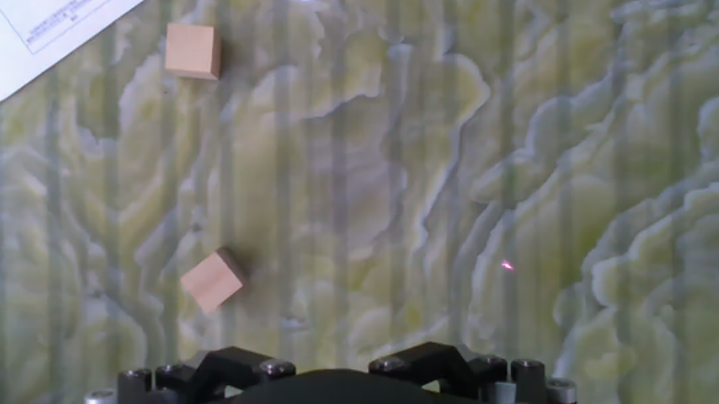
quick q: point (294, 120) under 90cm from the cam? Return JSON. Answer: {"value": true}
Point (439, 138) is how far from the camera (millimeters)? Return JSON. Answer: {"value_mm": 424}
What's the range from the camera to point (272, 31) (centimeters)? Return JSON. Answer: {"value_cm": 41.6}
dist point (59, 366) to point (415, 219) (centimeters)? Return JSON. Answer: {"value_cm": 26.6}
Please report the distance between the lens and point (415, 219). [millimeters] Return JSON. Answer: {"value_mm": 425}
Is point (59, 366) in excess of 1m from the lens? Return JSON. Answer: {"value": false}
